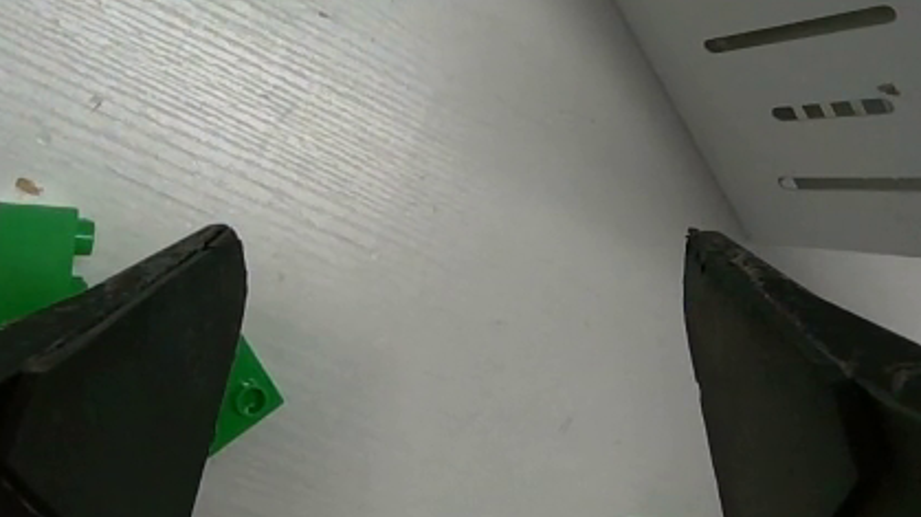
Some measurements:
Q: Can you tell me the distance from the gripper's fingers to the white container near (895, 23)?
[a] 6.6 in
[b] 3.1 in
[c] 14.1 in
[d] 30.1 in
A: a
